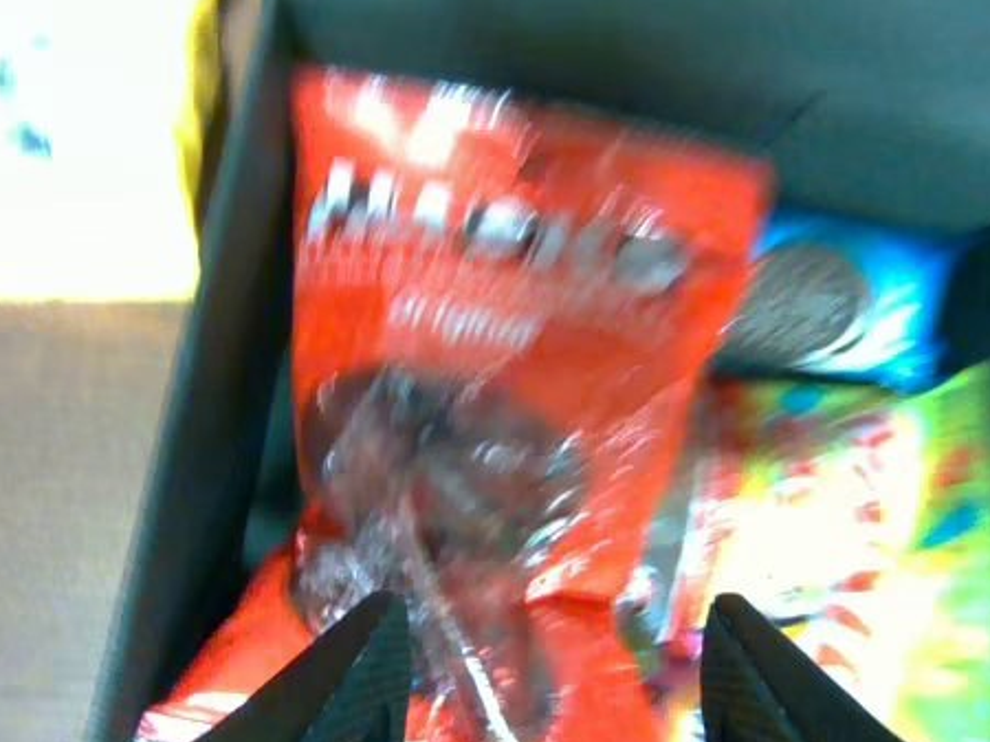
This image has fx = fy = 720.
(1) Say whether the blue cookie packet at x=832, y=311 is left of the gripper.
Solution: No.
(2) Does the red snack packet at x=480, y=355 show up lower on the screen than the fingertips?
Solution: No.
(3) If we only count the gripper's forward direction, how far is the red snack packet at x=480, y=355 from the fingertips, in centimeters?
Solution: 6.5 cm.
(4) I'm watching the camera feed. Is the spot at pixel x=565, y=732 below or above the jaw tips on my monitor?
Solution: Below.
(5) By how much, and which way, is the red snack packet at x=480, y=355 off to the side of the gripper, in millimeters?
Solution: 14 mm to the left.
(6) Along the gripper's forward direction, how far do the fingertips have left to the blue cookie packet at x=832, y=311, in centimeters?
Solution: 11.1 cm.
